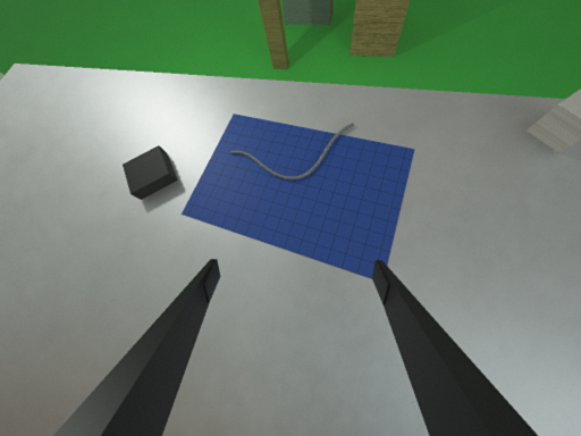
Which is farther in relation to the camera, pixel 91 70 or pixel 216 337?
pixel 91 70

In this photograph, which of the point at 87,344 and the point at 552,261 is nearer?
the point at 552,261

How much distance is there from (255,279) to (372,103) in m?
0.391

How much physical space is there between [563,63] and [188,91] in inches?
86.23

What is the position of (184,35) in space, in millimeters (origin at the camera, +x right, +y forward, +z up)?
(-948, 2015, 1628)

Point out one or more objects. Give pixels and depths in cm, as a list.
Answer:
- box (149,173): 42.3 cm
- block (560,124): 33.2 cm

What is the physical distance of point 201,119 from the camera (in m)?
0.485

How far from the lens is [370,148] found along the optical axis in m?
0.403

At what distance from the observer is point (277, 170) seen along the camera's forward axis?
0.415 m

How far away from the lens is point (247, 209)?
1.306 feet

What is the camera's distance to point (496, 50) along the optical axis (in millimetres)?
1481

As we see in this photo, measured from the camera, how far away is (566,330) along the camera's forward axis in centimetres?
28.1

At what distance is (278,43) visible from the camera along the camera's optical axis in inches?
60.04

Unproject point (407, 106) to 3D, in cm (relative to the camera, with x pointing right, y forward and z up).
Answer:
(22.0, 42.2, 20.9)

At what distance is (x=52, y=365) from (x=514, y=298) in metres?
0.690

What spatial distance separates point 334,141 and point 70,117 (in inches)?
25.11

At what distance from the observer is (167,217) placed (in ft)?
1.369

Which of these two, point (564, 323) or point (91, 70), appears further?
point (91, 70)
